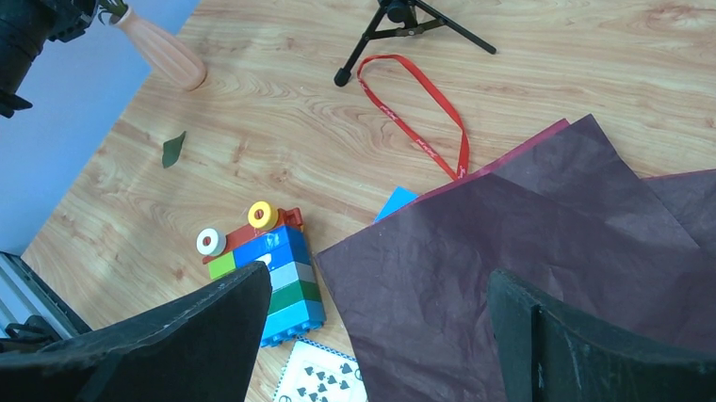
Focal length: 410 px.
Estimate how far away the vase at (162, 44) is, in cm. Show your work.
Actual span ≈ 5.2 cm
Edges: (147, 61), (172, 34)
Span in the image = √((172 − 147)² + (61 − 34)²) = 37 px
Depth = focal length × actual span / span in the image = 410 × 5.2 / 37 = 57.6 cm
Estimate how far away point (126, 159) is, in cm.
62.4
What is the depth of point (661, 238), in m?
0.293
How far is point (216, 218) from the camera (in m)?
0.497
